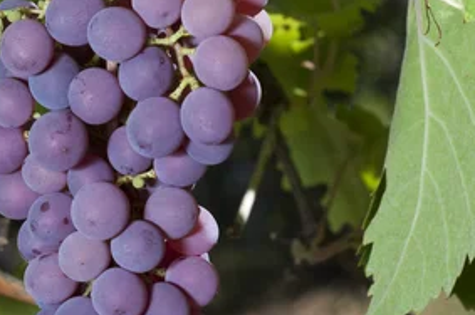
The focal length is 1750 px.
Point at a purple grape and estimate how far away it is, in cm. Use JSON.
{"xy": [59, 139], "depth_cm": 48.3}
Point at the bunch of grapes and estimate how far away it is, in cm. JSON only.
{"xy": [120, 198], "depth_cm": 49.0}
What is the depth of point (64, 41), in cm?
48.4
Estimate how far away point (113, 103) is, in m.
0.484
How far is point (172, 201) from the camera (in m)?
0.492
